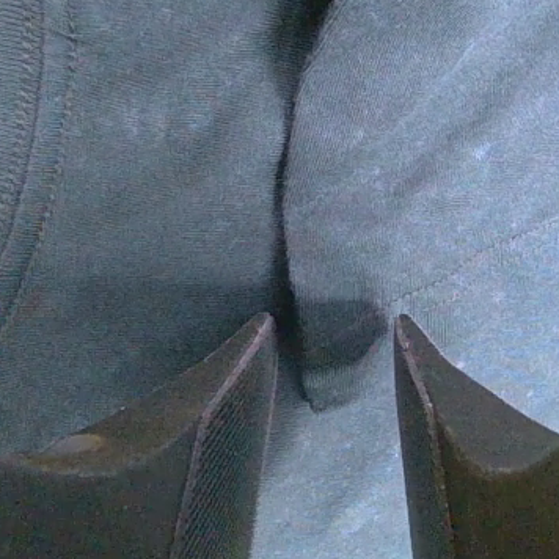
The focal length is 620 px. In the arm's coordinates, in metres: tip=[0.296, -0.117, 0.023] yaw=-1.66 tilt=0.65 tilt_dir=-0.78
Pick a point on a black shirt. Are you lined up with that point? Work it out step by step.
Black shirt: at (511, 101)
Spot straight below the gripper: (325, 320)
Offset right in the image ~ 0.052 m
Offset up in the image ~ 0.050 m
Image right, in the arm's axes = (cos(yaw), sin(yaw)) = (cos(-1.66), sin(-1.66)) = (-0.089, -0.996)
Image up, in the arm's axes = (-sin(yaw), cos(yaw)) = (0.996, -0.089)
Move = offset right * image right + offset up * image up = 0.052 * (-0.089, -0.996) + 0.050 * (0.996, -0.089) = (0.045, -0.056) m
Goal = tip + move = (0.296, -0.117) + (0.045, -0.056) = (0.341, -0.173) m
Distance to move = sqrt(0.045**2 + (-0.056)**2) = 0.072 m
Lined up (within 0.02 m)? 0.072 >= 0.02, so no
